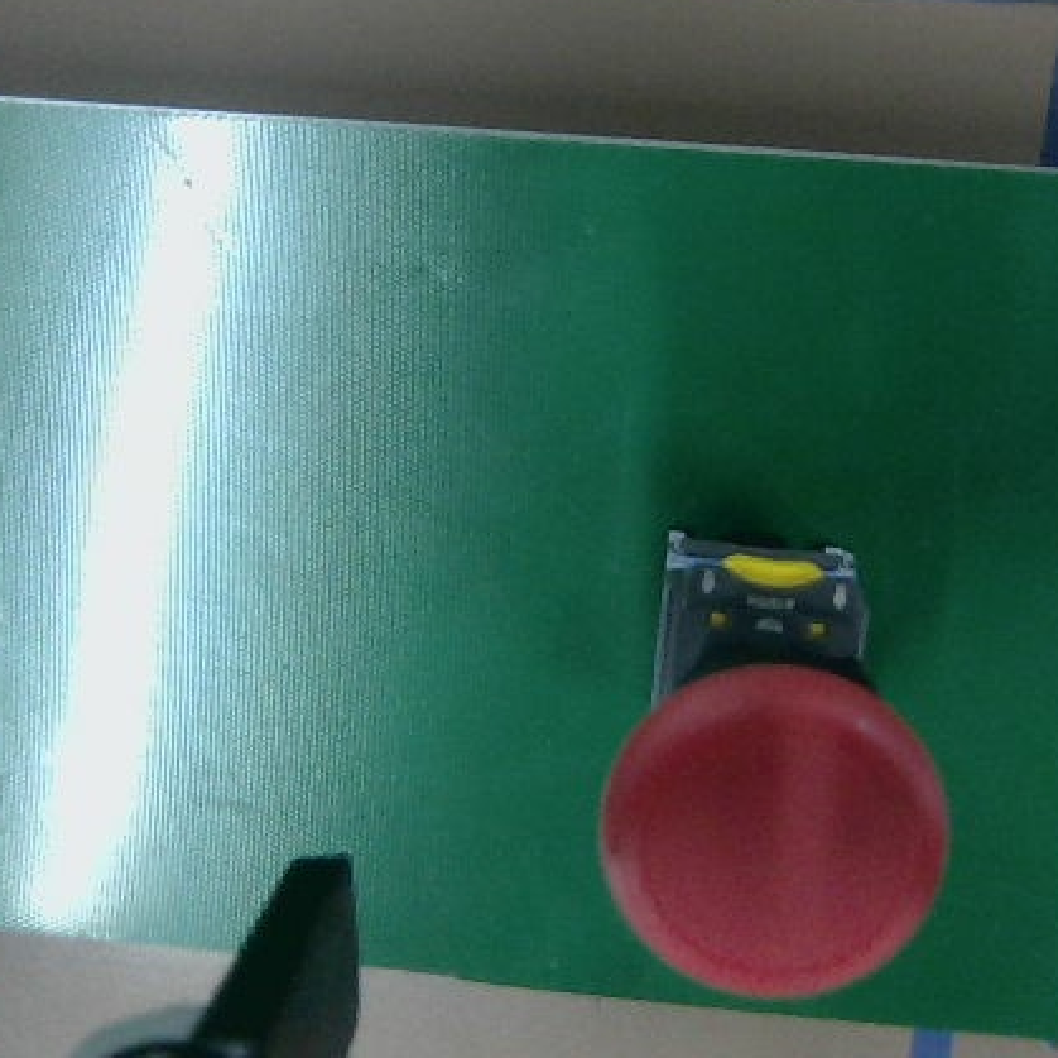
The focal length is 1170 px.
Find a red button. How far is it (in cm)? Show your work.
Location: (776, 806)
Opposite edges: (602, 830), (945, 830)
Size in the image = 945 - 602 = 343 px
Actual size ≈ 4.6 cm
Depth = focal length · actual size / size in the image = 1170 · 4.6 / 343 = 15.7 cm
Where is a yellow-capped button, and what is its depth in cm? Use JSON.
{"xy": [766, 571], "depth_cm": 18.1}
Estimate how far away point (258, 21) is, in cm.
25.3
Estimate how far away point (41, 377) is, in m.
0.203
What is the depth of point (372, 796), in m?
0.211
